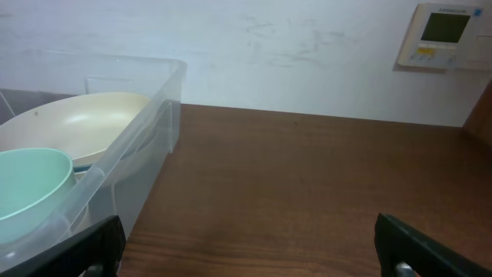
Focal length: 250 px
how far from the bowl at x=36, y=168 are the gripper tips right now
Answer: 18.4cm.
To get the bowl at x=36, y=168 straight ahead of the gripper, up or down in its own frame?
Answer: Down.
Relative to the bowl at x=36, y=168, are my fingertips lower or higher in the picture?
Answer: Lower.
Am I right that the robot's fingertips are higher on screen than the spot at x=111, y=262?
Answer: Yes.
